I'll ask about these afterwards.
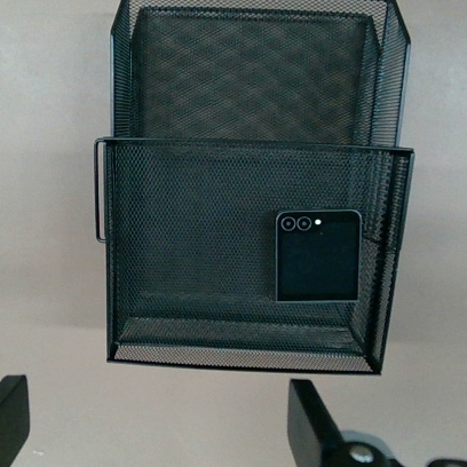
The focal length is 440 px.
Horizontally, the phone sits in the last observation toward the right.
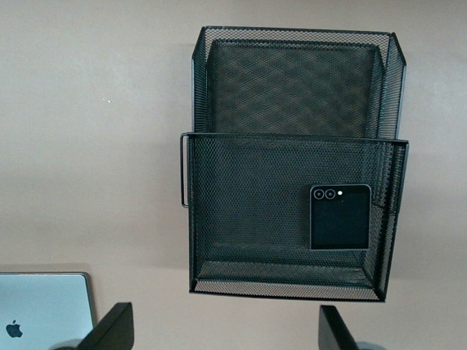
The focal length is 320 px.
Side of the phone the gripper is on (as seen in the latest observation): left
